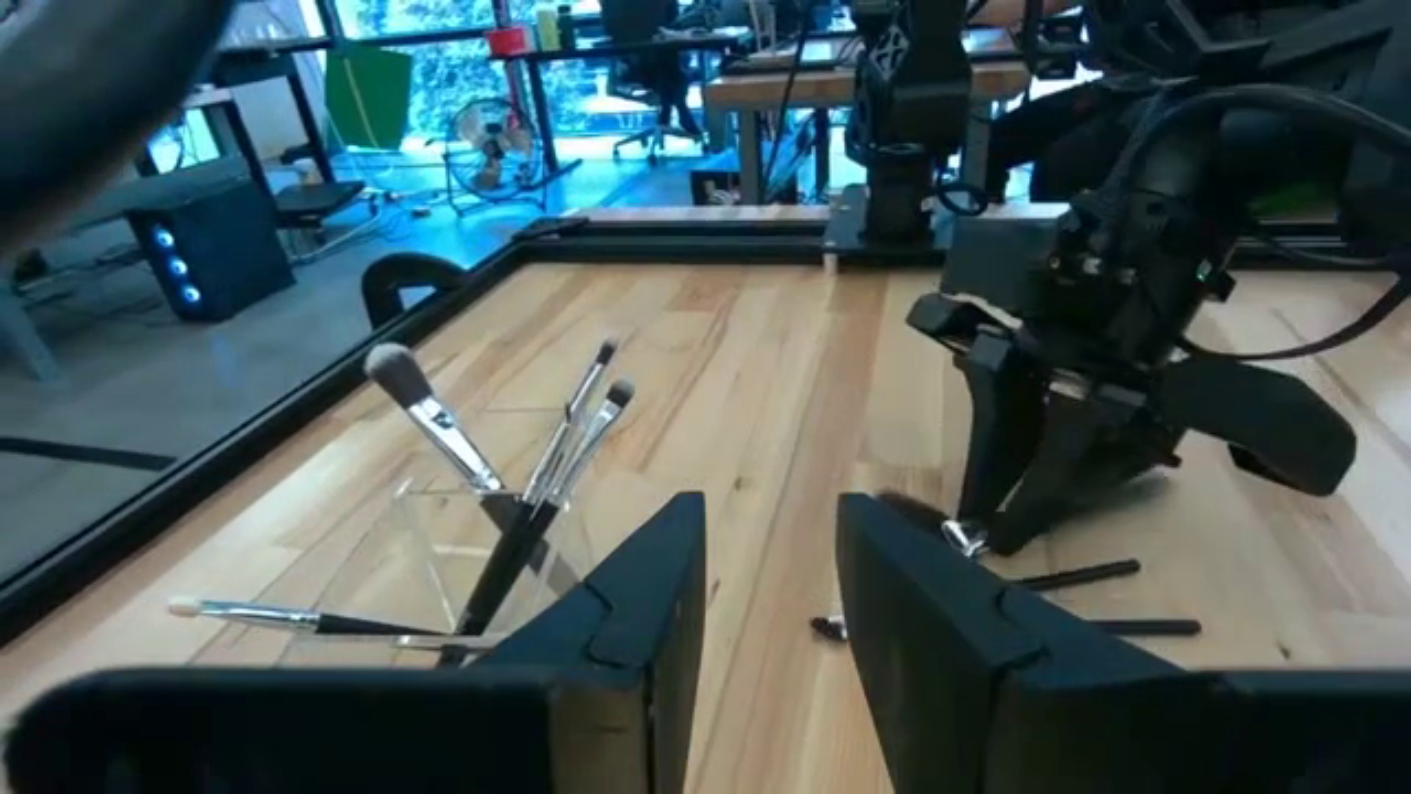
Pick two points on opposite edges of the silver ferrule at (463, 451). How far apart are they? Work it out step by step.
True size ≈ 4.6 cm
Endpoints: (420, 401), (496, 490)
Size in the image = √((496 − 420)² + (490 − 401)²) = 117 px
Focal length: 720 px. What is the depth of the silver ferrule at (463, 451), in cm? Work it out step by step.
Depth = focal length × true size / size in the image = 720 × 4.6 / 117 = 28.3 cm
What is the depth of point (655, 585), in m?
0.07
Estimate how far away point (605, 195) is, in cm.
364.6
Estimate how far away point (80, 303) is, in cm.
357.1
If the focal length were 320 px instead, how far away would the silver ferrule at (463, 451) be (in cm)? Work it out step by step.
Depth = focal length × true size / size in the image = 320 × 4.6 / 117 = 12.6 cm
